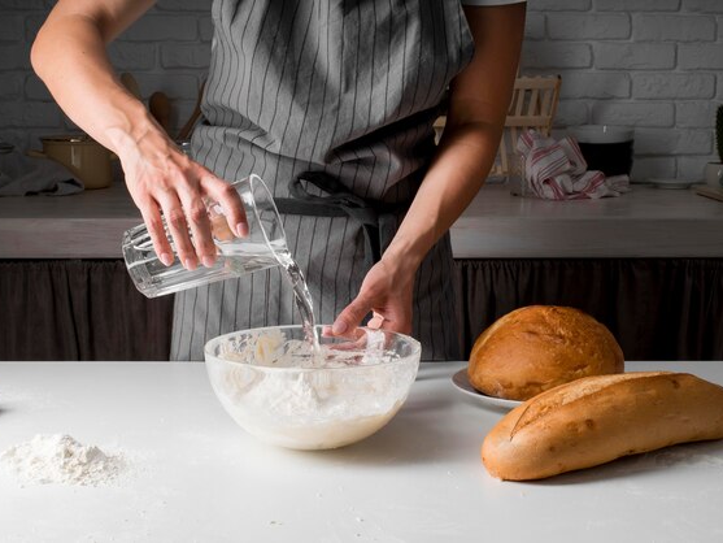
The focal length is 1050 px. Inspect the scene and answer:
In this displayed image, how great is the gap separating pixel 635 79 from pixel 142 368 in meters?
1.98

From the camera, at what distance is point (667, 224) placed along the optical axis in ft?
7.08

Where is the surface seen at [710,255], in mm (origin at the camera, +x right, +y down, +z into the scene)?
(717, -33, 2166)

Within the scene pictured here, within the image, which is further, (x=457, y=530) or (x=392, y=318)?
(x=392, y=318)

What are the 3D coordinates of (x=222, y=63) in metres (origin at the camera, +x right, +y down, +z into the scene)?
(-0.18, -0.27, 1.37)

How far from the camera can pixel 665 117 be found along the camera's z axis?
2.79 m

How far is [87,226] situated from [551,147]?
106 cm

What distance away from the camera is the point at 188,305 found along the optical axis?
1.42 m

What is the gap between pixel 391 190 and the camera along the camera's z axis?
4.53 feet

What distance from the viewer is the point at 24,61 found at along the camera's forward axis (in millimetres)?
2711

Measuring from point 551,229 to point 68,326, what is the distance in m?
1.02

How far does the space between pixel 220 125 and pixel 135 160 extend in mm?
436

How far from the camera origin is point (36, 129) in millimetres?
2764

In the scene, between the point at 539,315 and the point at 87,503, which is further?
the point at 539,315

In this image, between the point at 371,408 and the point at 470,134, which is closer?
the point at 371,408

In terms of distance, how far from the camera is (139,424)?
3.14ft

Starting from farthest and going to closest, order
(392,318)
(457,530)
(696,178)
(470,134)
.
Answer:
(696,178)
(470,134)
(392,318)
(457,530)

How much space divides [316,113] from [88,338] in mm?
1080

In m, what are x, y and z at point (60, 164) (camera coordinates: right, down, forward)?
(-0.72, -0.25, 2.49)

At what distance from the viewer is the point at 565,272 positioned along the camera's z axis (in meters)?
2.16

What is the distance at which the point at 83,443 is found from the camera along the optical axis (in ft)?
2.97

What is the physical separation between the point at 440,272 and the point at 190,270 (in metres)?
0.58

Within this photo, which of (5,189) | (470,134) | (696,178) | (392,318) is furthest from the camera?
(696,178)
